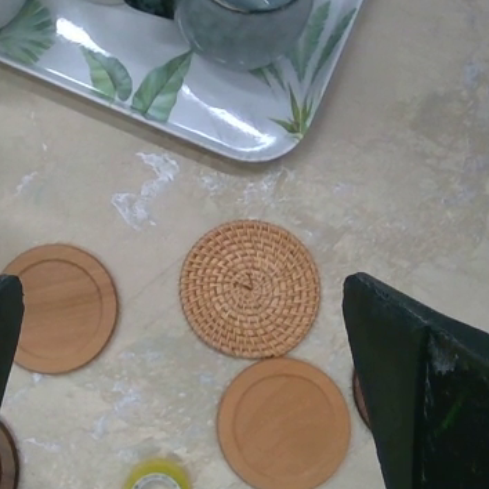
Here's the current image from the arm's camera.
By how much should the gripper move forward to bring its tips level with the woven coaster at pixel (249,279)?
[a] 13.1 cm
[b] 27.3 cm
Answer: [a] 13.1 cm
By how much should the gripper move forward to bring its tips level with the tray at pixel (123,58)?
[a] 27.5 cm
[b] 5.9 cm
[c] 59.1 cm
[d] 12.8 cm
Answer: [a] 27.5 cm
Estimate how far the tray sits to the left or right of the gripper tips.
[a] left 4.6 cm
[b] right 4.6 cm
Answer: [a] left 4.6 cm
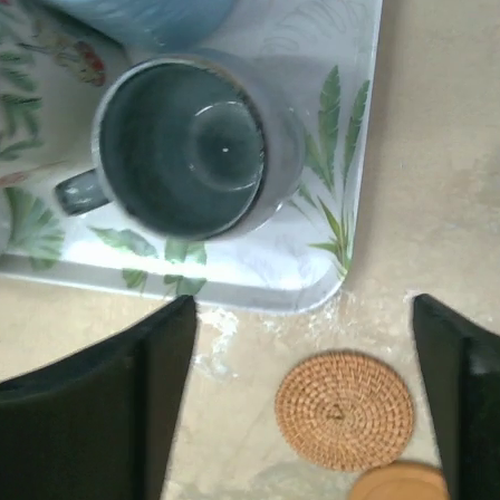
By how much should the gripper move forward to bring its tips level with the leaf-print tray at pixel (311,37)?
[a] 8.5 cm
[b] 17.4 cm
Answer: [b] 17.4 cm
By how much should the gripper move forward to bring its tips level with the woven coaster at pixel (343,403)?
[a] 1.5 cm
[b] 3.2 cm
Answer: [b] 3.2 cm
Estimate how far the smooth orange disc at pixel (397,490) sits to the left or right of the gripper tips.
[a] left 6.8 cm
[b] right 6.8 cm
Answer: [b] right 6.8 cm
